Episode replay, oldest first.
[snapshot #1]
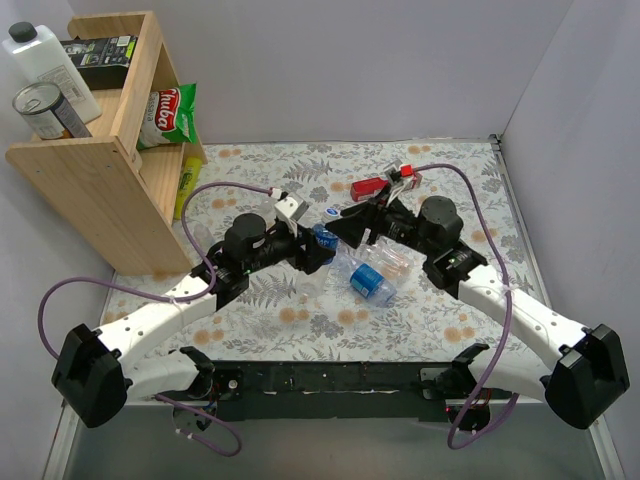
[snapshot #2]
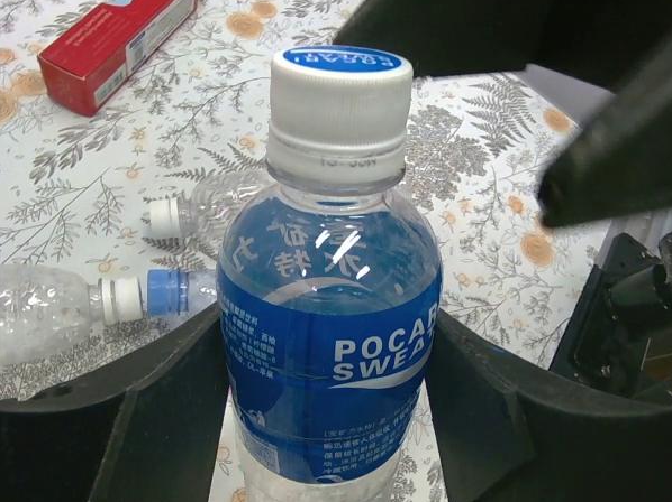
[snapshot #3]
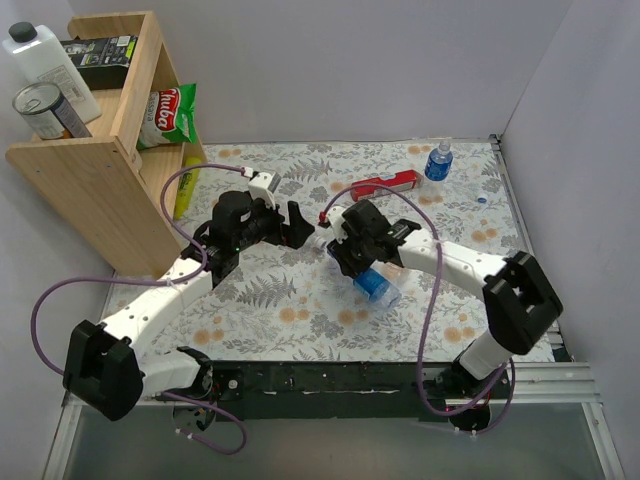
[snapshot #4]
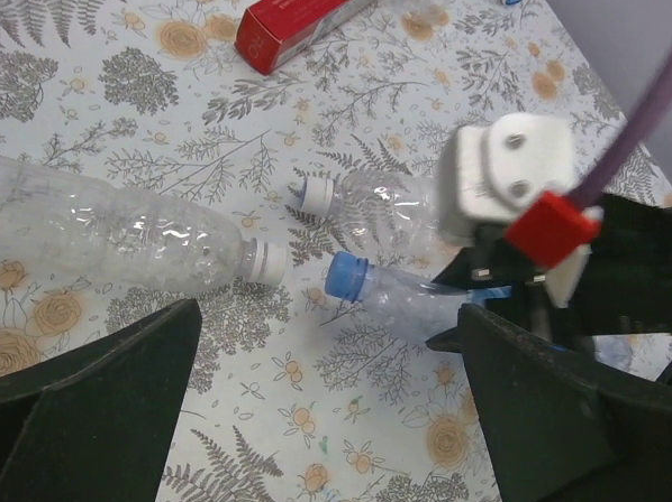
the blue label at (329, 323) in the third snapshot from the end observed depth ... 0.094 m
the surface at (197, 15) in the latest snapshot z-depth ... 0.397 m
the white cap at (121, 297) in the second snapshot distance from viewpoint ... 0.285 m
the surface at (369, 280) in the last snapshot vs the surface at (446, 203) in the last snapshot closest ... The surface at (446, 203) in the last snapshot
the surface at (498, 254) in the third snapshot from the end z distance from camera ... 0.453 m
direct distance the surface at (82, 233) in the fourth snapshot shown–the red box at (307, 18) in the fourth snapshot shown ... 0.258 m
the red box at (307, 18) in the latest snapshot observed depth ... 0.381 m
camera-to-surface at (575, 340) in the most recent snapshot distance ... 0.198 m
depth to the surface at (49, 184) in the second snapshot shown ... 0.349 m
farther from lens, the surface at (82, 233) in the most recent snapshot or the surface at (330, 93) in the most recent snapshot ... The surface at (330, 93) in the most recent snapshot
